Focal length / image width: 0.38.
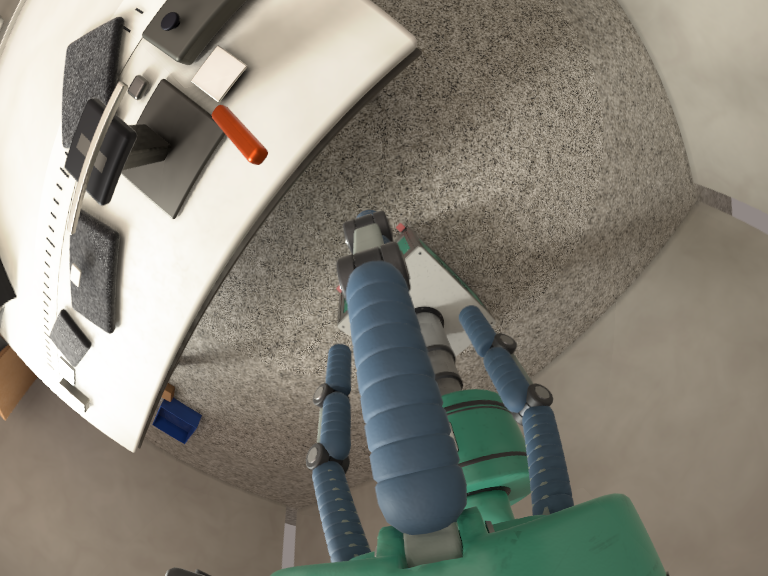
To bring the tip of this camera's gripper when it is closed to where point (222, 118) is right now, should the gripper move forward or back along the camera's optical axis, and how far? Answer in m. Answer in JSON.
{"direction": "forward", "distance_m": 0.122}

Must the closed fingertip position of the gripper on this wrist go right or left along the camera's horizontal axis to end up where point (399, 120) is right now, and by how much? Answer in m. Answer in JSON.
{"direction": "right", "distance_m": 0.059}

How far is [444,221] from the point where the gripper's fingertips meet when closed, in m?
1.272

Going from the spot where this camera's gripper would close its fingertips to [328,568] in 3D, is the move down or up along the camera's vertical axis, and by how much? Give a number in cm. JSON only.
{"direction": "down", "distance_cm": 3.2}

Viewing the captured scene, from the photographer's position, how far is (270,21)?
1.218 ft

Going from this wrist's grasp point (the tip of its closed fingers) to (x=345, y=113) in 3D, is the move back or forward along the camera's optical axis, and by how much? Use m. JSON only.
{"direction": "forward", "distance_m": 0.328}

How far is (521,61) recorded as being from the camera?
1.000m

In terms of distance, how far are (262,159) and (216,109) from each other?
0.121 meters

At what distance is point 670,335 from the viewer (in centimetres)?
124.6

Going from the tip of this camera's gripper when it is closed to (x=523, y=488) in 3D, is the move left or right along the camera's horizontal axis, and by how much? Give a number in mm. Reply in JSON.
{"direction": "right", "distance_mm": 337}

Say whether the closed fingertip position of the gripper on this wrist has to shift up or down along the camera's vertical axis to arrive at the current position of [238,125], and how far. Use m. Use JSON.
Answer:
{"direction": "up", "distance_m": 0.213}

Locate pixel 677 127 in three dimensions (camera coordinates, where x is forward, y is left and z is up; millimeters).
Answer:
(1110, -2080, 1137)

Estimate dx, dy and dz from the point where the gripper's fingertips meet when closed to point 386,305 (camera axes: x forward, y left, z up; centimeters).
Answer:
(-11.3, 0.7, 0.9)

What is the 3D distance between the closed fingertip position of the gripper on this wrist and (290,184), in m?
0.517

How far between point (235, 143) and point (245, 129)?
2.2 centimetres

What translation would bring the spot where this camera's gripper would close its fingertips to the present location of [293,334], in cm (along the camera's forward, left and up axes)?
(142.8, 51.9, -25.0)

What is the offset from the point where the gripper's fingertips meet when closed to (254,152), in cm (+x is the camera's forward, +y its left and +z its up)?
(11.3, 15.4, 16.7)

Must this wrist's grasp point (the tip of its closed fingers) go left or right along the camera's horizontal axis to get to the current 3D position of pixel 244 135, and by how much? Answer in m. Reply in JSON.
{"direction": "left", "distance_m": 0.173}

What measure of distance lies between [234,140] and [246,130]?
0.062 feet

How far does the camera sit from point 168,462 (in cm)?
216.4
